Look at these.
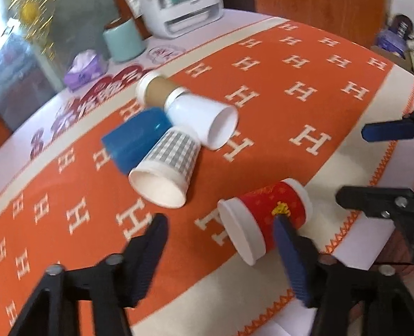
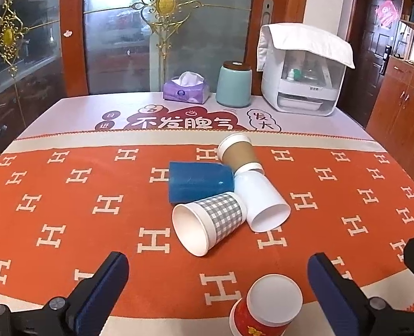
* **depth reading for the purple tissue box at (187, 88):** 28.6 in
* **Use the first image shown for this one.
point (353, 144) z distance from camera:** 10.5 in
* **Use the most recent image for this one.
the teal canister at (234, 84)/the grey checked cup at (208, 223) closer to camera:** the grey checked cup
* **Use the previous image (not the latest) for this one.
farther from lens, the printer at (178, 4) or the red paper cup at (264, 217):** the printer
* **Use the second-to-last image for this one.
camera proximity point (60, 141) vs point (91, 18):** point (60, 141)
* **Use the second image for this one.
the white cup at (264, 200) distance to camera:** 12.8 in
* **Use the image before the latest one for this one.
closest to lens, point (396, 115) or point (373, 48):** point (396, 115)
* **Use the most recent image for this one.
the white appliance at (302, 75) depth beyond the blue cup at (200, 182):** 12.8 in
